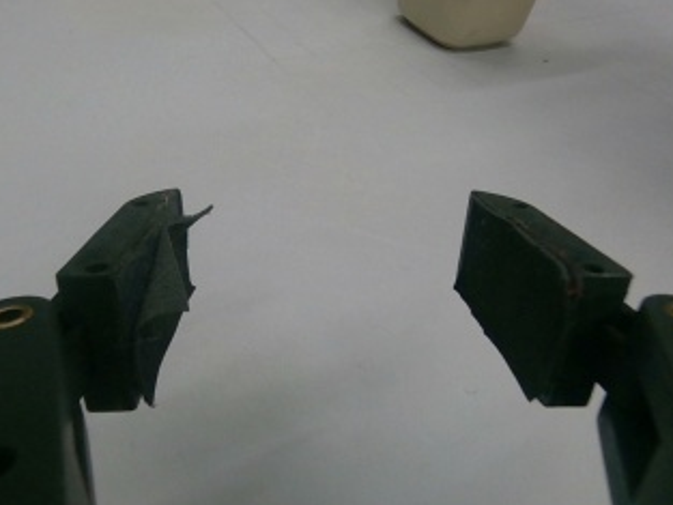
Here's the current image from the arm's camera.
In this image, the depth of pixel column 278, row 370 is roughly 14.6 centimetres.
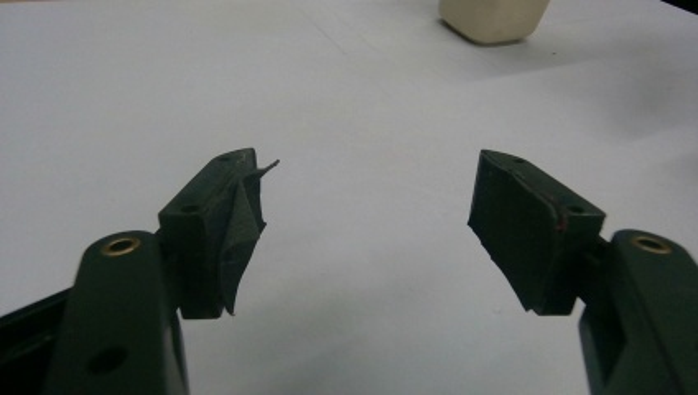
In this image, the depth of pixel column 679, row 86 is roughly 32.0 centimetres.
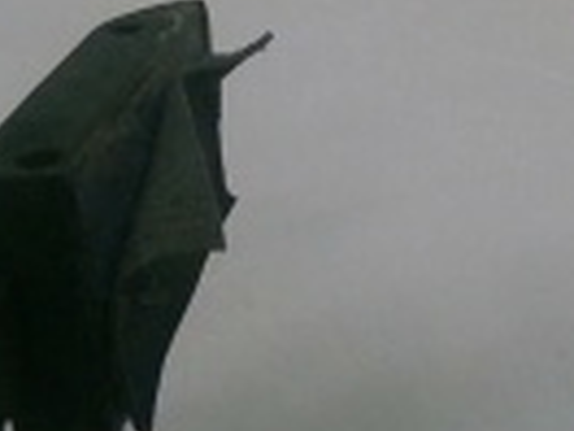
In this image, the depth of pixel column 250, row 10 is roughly 19.6 centimetres.
